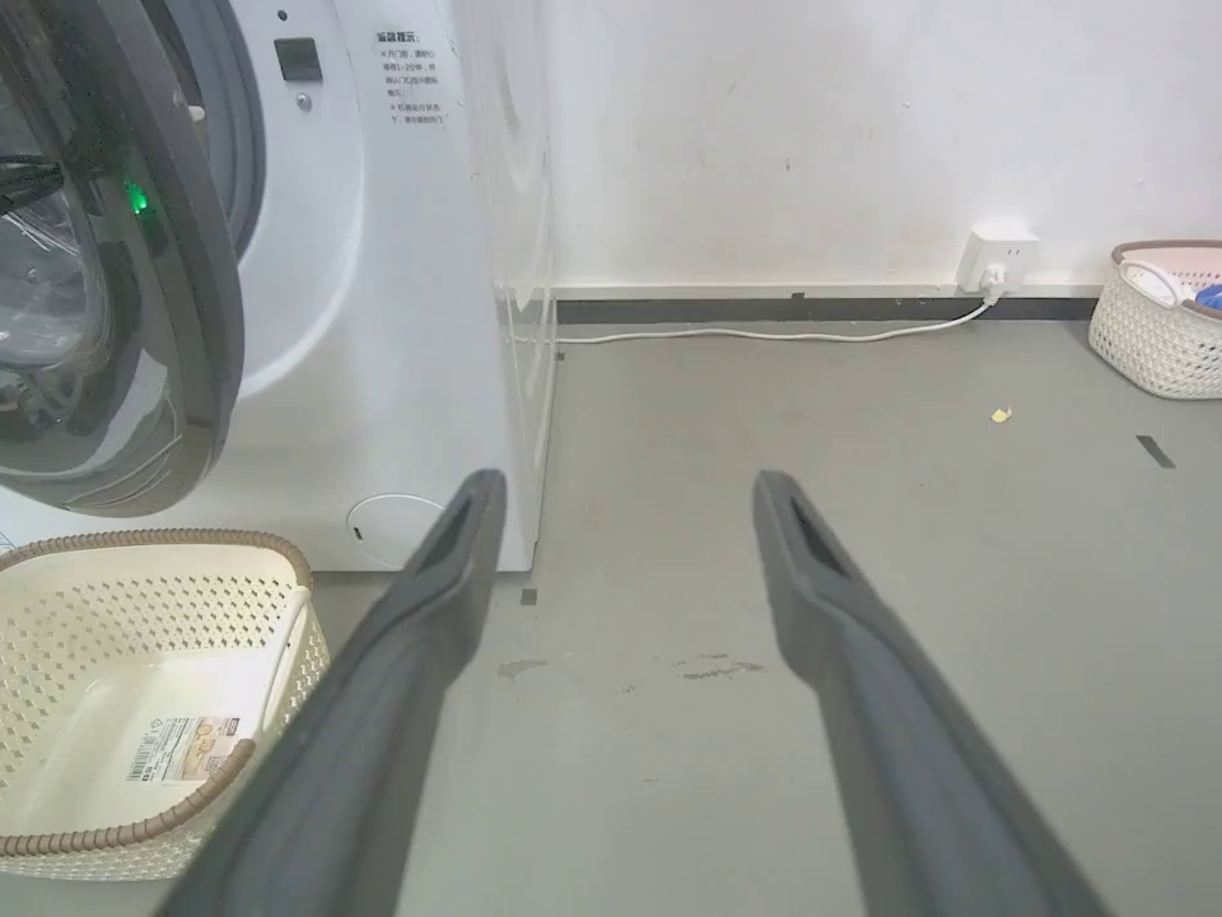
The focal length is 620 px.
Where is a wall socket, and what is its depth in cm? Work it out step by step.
Location: (1002, 243)
Edges: (961, 258), (1036, 258)
Span in pixels = 1036 − 961 = 75 px
Actual span ≈ 11.4 cm
Distance from the camera = focal length × actual span / span in pixels = 620 × 11.4 / 75 = 94.2 cm
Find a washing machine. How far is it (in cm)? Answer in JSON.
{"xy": [323, 310], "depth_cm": 45.2}
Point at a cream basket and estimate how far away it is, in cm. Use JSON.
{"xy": [1194, 352], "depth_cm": 82.8}
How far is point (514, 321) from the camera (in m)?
0.521
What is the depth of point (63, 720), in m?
0.537
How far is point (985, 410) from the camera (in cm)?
87.6
